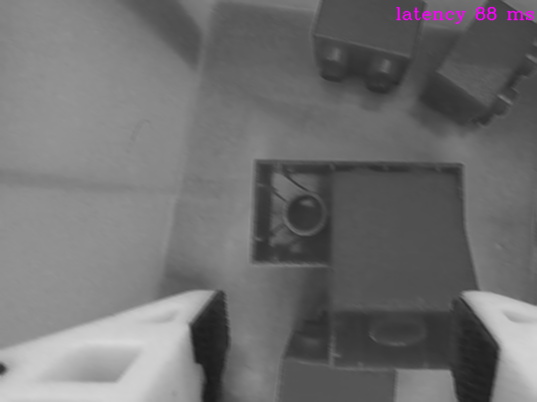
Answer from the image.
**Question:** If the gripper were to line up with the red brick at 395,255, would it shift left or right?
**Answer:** right

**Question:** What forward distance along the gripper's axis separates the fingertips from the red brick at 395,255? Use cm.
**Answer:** 2.0

